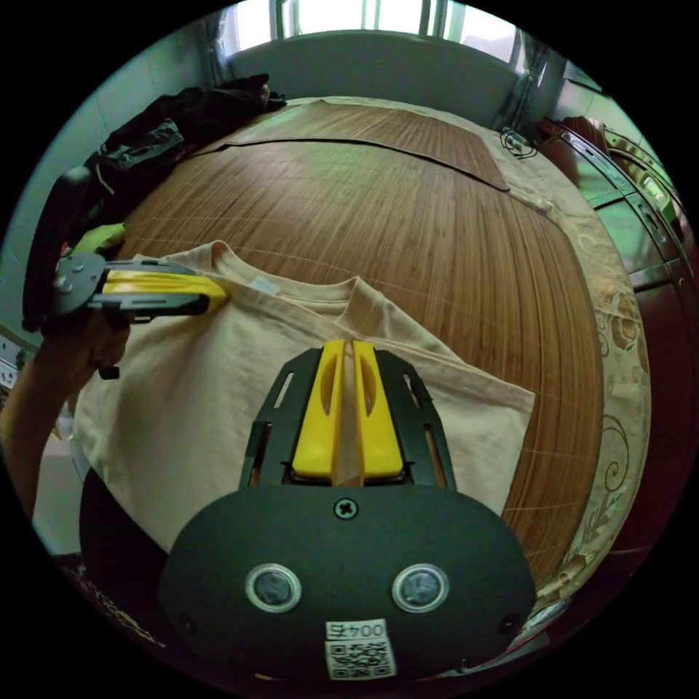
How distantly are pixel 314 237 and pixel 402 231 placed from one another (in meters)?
0.098

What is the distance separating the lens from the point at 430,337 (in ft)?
0.525

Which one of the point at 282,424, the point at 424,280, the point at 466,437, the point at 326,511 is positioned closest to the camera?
the point at 326,511

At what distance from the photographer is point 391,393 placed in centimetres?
8.7

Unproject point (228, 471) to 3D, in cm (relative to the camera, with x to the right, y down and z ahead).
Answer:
(-9.9, 9.4, 13.1)

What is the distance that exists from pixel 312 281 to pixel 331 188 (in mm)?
167

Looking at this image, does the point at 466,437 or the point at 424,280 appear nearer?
the point at 466,437

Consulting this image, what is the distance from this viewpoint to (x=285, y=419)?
0.075 metres

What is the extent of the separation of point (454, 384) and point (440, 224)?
198mm

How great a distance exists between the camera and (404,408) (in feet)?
0.263

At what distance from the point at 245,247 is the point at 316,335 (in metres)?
0.141

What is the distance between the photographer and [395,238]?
19.8cm

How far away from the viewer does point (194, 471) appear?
129 millimetres

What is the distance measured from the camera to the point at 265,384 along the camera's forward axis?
0.480ft

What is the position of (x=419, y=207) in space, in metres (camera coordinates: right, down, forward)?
(0.090, -0.195, 0.217)

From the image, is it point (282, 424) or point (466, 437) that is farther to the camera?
point (466, 437)

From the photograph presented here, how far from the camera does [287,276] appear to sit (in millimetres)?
178

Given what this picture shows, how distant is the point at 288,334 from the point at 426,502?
0.146m

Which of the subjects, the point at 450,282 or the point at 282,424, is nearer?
the point at 282,424

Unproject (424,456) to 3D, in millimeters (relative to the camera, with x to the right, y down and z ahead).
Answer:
(25, 35, 63)

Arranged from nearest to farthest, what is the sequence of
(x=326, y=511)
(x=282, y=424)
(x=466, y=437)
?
(x=326, y=511)
(x=282, y=424)
(x=466, y=437)

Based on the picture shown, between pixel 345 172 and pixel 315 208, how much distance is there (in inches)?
4.35

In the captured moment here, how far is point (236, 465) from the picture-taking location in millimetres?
132
